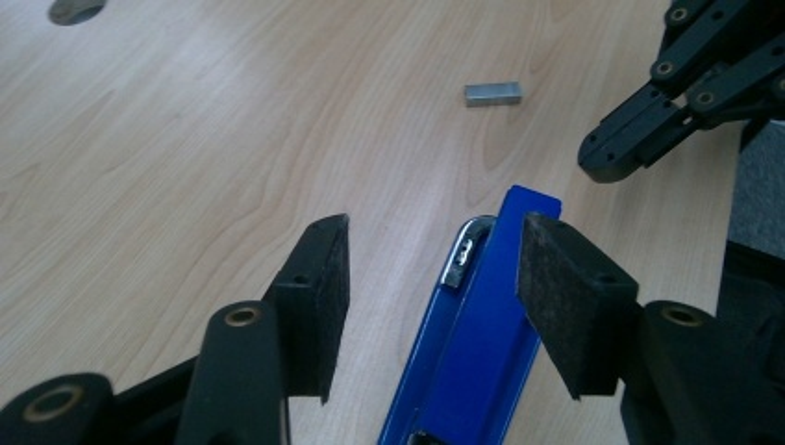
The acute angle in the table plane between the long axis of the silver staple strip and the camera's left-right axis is 6 degrees.
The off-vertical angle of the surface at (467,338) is 74 degrees.
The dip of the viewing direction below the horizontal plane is 64 degrees.
